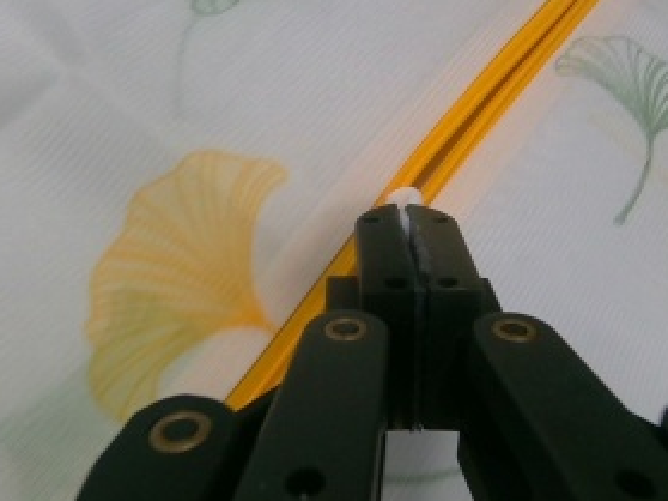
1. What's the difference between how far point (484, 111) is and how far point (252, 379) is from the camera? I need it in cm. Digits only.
3.3
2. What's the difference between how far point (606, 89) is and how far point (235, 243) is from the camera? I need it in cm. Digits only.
3.5
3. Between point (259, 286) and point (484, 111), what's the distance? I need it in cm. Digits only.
7.3
